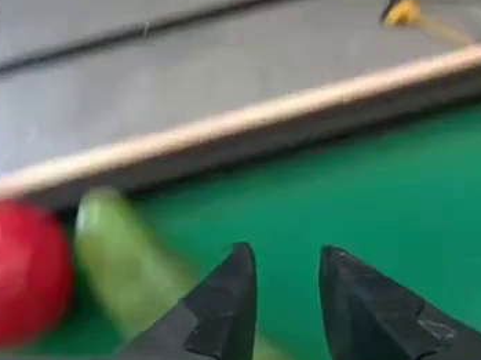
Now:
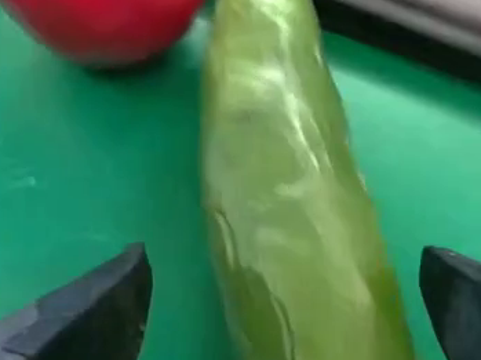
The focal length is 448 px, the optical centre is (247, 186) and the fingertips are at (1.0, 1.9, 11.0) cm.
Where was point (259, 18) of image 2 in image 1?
[119, 259]
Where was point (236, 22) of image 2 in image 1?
[105, 267]
